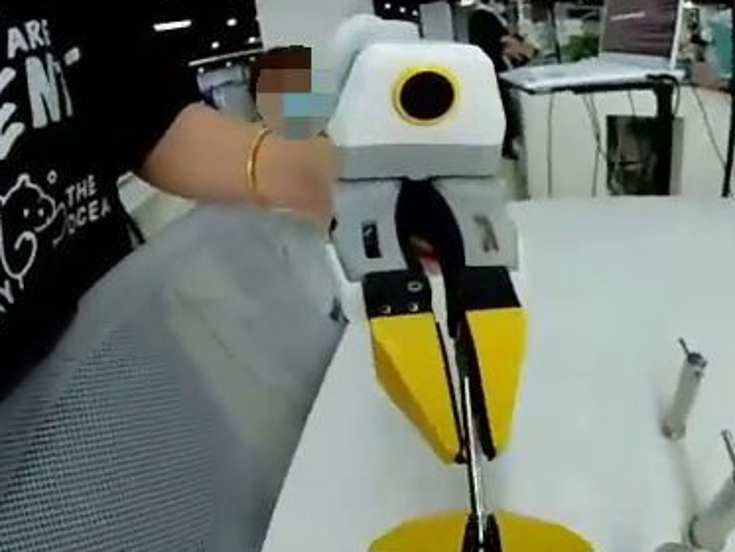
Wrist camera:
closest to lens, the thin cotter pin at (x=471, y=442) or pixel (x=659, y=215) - the thin cotter pin at (x=471, y=442)
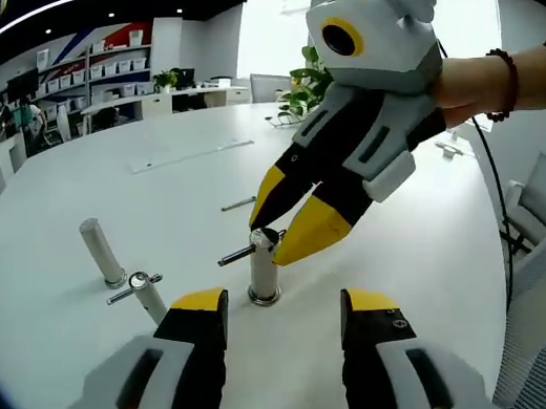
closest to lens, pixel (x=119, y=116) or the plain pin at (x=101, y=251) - the plain pin at (x=101, y=251)
